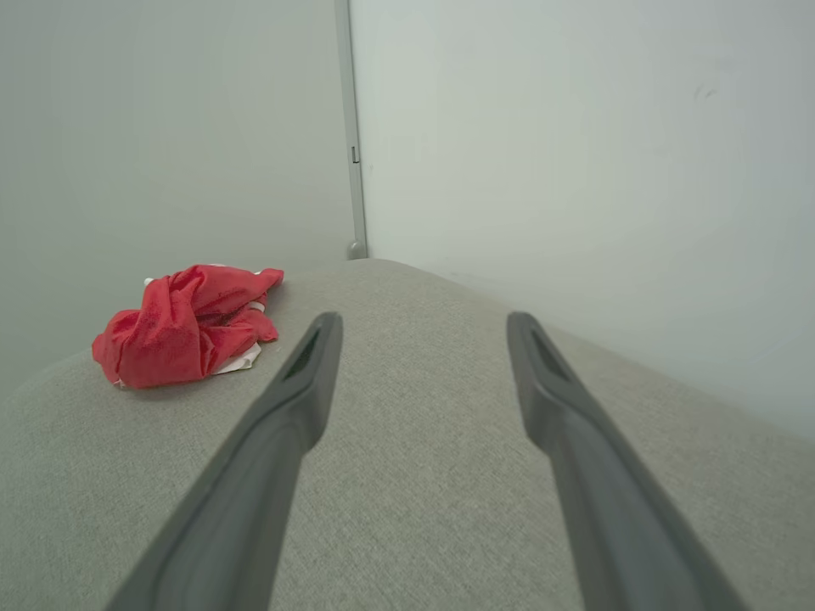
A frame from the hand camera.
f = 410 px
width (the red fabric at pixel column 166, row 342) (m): 0.095
